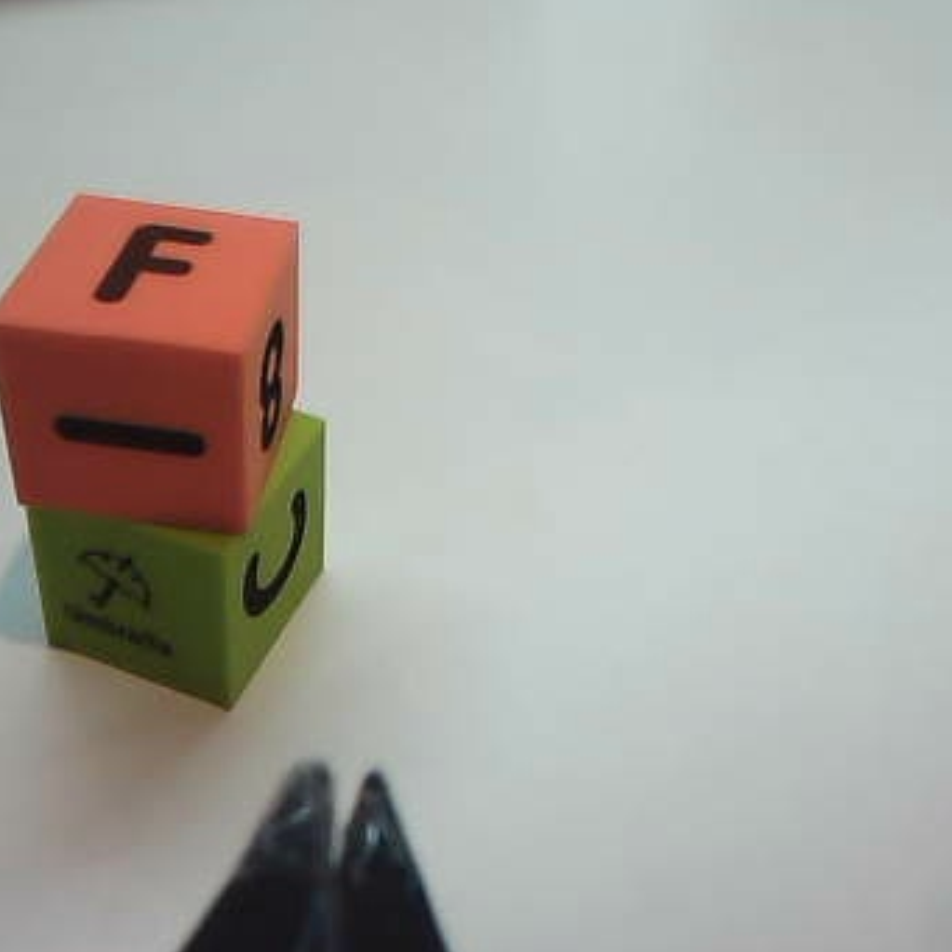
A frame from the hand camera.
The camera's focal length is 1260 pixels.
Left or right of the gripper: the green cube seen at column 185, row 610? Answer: left
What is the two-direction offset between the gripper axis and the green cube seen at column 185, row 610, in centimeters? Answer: 5.5 centimeters left, 11.6 centimeters down
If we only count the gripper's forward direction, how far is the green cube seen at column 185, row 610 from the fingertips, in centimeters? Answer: ~15.1 centimeters
